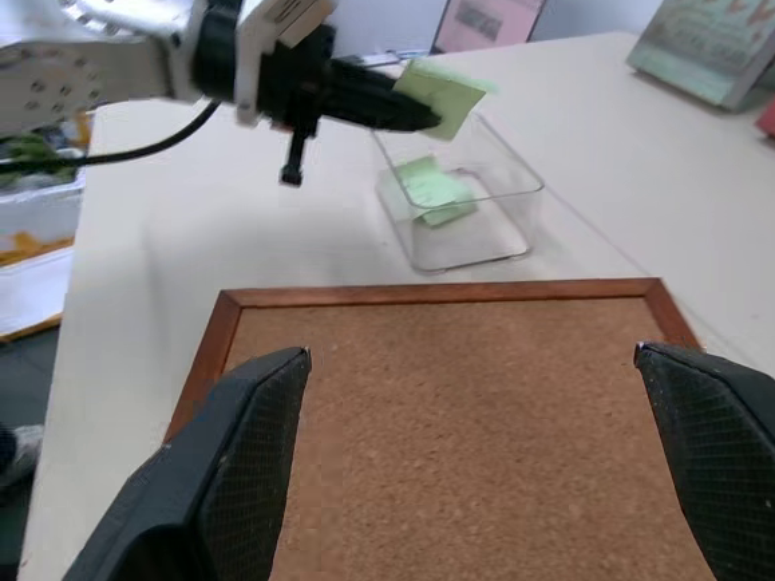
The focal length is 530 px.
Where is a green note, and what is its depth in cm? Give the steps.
Position in the image: (445, 90)
Edge pixels: (407, 65), (467, 117)
Size in pixels = √((467 - 407)² + (117 - 65)²) = 79 px
Real size ≈ 4.8 cm
Depth = focal length · real size / size in pixels = 530 · 4.8 / 79 = 32.2 cm
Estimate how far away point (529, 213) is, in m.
0.371
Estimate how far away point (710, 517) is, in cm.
7.8
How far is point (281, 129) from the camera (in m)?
0.303
